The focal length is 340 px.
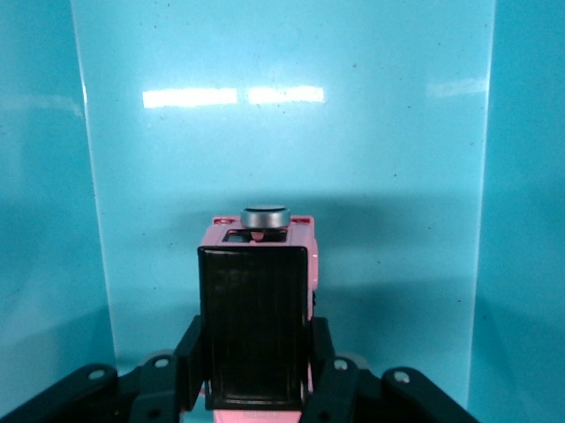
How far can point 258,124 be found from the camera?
0.183m

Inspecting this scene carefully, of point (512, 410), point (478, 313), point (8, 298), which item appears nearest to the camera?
point (8, 298)

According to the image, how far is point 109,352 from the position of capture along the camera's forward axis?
201mm

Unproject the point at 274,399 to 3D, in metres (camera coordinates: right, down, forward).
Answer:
(-0.004, 0.078, 0.141)

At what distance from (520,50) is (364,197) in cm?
9.9

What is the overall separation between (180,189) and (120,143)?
40 millimetres

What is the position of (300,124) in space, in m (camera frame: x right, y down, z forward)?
(0.009, -0.047, 0.184)

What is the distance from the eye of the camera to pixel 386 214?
0.191 m

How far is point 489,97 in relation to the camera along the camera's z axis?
0.180 meters

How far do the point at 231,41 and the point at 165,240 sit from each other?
0.371ft

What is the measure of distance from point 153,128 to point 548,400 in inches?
9.02

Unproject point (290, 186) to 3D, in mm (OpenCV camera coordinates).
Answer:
(3, -15, 189)

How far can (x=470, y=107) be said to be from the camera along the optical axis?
182 mm

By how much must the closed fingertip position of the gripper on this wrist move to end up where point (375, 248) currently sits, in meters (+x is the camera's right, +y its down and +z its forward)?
(0.063, -0.040, 0.031)

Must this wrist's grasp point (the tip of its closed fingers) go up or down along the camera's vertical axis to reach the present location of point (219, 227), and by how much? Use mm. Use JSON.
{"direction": "up", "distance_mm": 53}

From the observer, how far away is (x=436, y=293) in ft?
0.653

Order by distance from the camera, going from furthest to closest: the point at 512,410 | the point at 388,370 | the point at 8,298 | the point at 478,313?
the point at 478,313
the point at 512,410
the point at 8,298
the point at 388,370

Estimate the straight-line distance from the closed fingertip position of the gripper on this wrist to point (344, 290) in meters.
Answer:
0.059

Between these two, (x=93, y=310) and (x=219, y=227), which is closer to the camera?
(x=219, y=227)

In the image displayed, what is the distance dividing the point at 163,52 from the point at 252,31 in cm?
4.8

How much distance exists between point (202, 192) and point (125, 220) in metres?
0.046

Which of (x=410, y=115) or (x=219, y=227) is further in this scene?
(x=410, y=115)

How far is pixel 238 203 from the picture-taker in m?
0.190

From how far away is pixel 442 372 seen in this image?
8.13 inches

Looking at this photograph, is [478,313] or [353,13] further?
[478,313]

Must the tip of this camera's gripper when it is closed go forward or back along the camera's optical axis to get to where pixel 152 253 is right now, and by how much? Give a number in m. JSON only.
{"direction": "forward", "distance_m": 0.030}

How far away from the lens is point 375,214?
0.191 metres
